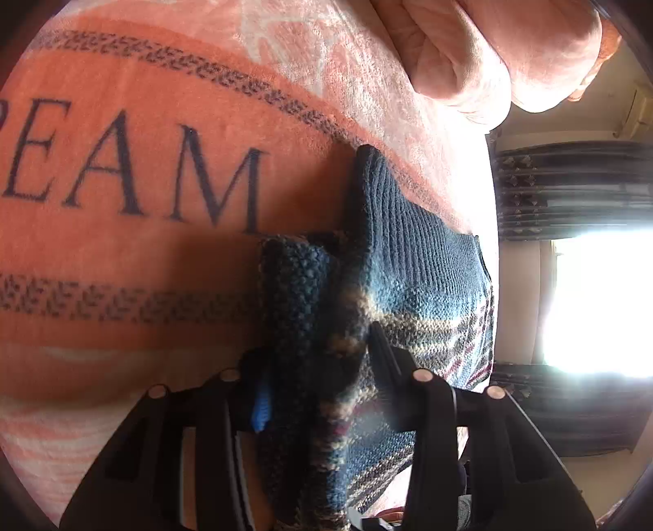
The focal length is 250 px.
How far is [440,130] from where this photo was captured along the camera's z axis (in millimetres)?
320

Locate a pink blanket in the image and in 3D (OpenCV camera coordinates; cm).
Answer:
[143, 253], at (-6.4, -0.5, 7.0)

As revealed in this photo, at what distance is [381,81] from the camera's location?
0.196 metres

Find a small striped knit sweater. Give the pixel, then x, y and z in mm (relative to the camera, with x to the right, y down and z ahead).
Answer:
(412,286), at (55, 11, 158)

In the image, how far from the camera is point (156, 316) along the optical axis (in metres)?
0.074

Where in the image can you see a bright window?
(591, 302)

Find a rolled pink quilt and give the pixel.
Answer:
(489, 49)

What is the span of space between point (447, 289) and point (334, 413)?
15.5cm

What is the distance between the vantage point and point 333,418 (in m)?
0.092

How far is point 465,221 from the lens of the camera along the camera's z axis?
1.237 feet

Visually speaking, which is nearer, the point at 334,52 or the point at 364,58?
the point at 334,52

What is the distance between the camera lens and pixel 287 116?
0.378 ft

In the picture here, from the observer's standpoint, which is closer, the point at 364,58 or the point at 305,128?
the point at 305,128

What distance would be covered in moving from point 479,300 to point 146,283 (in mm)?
370

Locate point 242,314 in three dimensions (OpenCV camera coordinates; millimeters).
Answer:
(-36, 19, 100)

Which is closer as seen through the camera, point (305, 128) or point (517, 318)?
point (305, 128)

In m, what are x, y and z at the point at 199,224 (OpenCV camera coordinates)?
(-0.049, -0.017, 0.086)

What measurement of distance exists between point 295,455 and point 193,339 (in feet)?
0.222

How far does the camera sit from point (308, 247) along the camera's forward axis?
0.102 m

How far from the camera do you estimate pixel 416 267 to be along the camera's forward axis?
6.62 inches

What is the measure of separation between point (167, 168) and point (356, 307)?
9.5 centimetres
